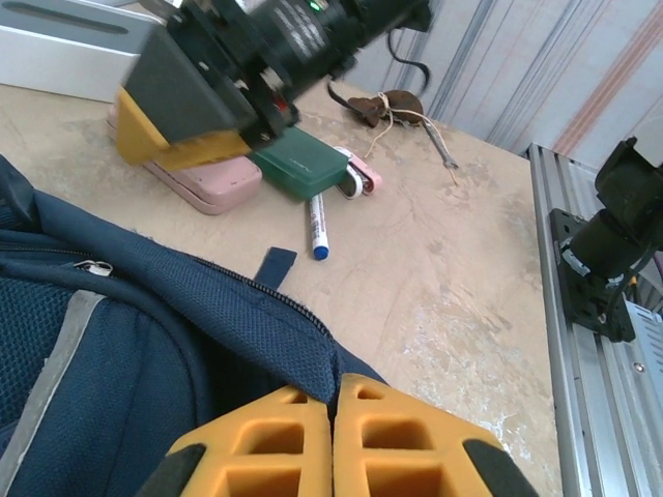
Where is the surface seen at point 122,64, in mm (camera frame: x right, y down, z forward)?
(-216, -191, 422)

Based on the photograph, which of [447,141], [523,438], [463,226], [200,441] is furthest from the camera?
[447,141]

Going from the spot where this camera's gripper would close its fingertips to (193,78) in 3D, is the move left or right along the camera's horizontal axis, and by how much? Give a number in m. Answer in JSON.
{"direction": "left", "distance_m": 0.067}

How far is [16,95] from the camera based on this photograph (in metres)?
0.416

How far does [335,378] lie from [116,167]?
0.373m

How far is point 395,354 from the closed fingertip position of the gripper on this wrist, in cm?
23.7

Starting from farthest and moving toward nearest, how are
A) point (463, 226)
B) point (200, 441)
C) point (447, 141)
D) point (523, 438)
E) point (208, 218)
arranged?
point (447, 141)
point (463, 226)
point (208, 218)
point (523, 438)
point (200, 441)

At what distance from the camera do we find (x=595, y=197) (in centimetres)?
61.6

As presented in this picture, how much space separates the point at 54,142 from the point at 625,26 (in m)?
0.744

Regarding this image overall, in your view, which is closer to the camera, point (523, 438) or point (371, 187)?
point (523, 438)

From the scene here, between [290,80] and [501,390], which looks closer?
[290,80]

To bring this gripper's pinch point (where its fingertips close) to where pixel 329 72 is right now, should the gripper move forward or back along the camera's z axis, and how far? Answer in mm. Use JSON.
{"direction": "forward", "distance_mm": 151}

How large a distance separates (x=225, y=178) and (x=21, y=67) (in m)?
0.258

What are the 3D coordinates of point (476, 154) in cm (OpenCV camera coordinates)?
(22.7, -13.9, 61.4)

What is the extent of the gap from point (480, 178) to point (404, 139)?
0.121m

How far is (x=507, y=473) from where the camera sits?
0.180ft

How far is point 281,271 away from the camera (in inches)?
13.51

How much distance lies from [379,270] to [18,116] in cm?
38.6

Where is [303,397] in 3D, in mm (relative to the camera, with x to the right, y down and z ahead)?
(-5, 30, 81)

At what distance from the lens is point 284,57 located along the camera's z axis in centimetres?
22.2

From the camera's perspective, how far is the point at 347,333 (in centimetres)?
32.0

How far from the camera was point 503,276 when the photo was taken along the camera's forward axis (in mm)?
424

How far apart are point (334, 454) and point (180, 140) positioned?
18.4 centimetres

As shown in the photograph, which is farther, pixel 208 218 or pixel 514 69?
pixel 514 69

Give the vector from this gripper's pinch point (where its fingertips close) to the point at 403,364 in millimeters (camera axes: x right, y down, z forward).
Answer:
(58, 58, 219)

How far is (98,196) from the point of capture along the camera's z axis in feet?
1.148

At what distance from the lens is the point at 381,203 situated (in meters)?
0.456
